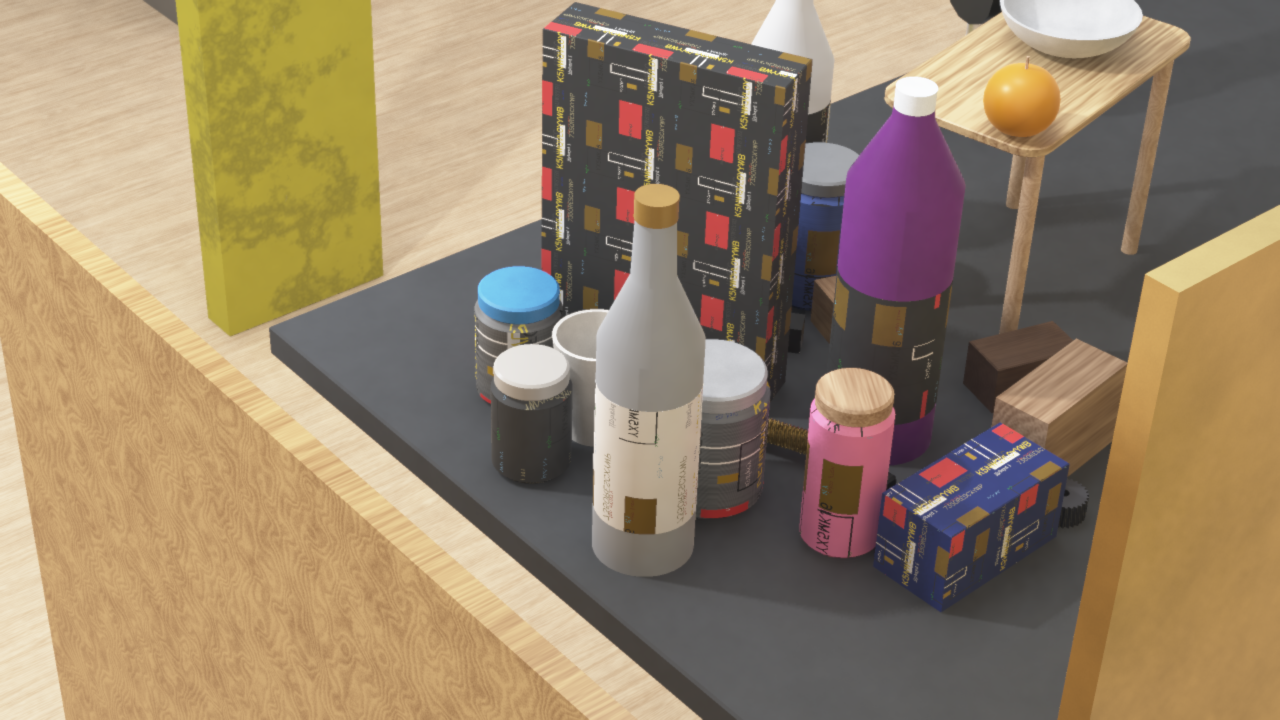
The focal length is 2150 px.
Query: The box at [689, 141] is how far from the camera?
Result: 1.63 m.
Query: The bowl at [1072, 25] is how far from the camera?
Result: 1.85 m.
Query: The jar at [846, 462] is how far from the camera?
Result: 1.54 m.
Query: The spot at [1035, 117] is how far from the camera?
Result: 1.66 m.
Query: The bottle at [900, 262] is how far from the camera?
Result: 1.58 m.
Query: The spot at [1004, 307] is how far from the camera?
Result: 1.79 m.
Query: If you measured straight from the bowl at [1072, 25] to the jar at [846, 462] with a ruler, what would you get?
Result: 0.53 m.
